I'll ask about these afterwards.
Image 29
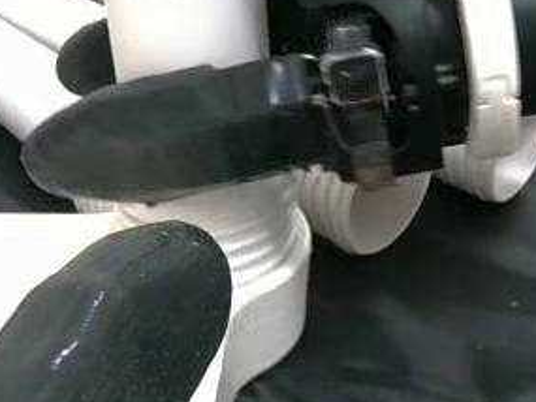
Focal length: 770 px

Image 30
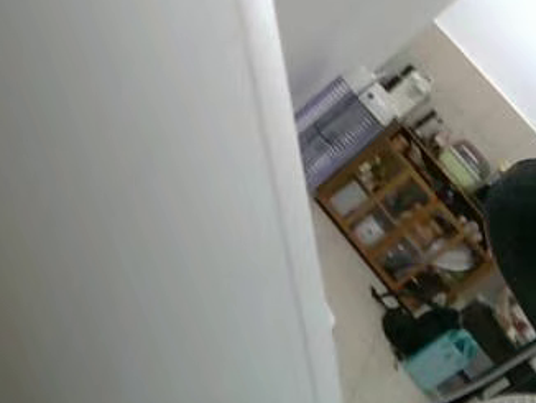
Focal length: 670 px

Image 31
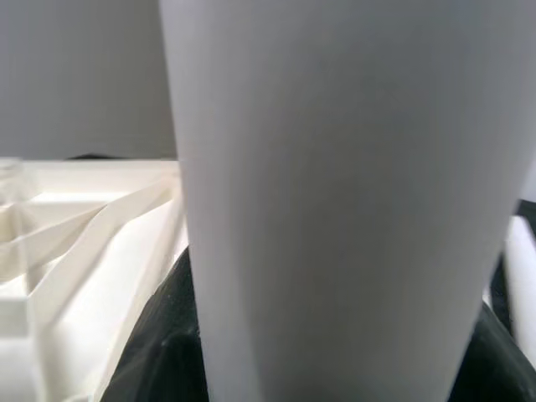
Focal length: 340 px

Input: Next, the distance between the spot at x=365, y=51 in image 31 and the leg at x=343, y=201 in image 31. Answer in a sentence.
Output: Measured in 3D, the distance from the spot at x=365, y=51 in image 31 to the leg at x=343, y=201 in image 31 is 0.7 inches.
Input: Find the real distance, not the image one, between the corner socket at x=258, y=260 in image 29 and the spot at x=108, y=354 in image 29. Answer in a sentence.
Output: The straight-line distance between the corner socket at x=258, y=260 in image 29 and the spot at x=108, y=354 in image 29 is 4.8 inches.
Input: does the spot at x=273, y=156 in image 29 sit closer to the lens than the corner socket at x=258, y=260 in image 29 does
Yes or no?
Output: yes
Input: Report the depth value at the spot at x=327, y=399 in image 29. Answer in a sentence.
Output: The spot at x=327, y=399 in image 29 lies at roughly 7.7 inches from the camera.
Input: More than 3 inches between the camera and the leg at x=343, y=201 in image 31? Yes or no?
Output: no
